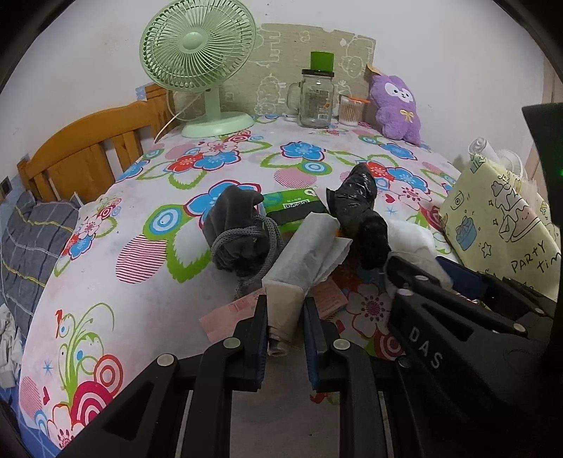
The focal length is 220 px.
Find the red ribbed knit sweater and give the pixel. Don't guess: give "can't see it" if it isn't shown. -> can't see it
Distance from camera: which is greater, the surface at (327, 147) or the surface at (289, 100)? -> The surface at (289, 100) is farther.
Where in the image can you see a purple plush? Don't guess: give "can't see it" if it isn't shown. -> (398, 106)
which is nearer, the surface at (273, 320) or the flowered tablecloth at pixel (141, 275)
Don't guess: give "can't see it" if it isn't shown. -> The closer one is the surface at (273, 320).
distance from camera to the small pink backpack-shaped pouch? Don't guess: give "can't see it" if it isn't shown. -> can't see it
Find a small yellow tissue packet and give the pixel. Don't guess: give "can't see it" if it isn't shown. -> can't see it
